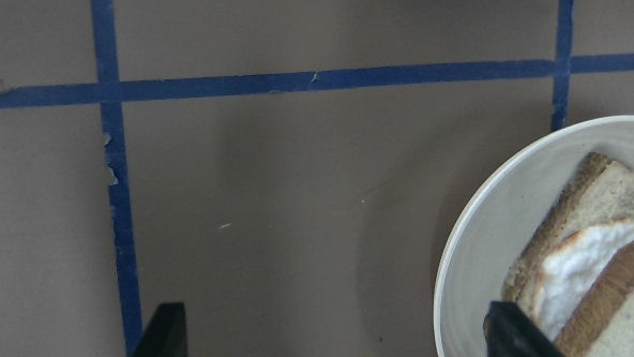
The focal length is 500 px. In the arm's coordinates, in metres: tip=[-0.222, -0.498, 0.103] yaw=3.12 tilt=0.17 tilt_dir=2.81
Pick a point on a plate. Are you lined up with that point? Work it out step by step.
Plate: at (503, 212)
Spot straight below the gripper: (286, 213)
Offset right in the image ≈ 0.122 m
Offset up in the image ≈ -0.005 m
Image right, in the arm's axes = (cos(yaw), sin(yaw)) = (cos(3.12), sin(3.12)) = (-1.000, 0.022)
Image up, in the arm's axes = (-sin(yaw), cos(yaw)) = (-0.022, -1.000)
Move = offset right × image right + offset up × image up = 0.122 × (-1.000, 0.022) + (-0.005) × (-0.022, -1.000) = (-0.122, 0.008) m
Goal = tip + move = (-0.222, -0.498) + (-0.122, 0.008) = (-0.344, -0.490) m
Distance to move = √((-0.122)² + 0.008²) = 0.122 m
Lined up (within 0.02 m)? 0.122 ≥ 0.02, so no
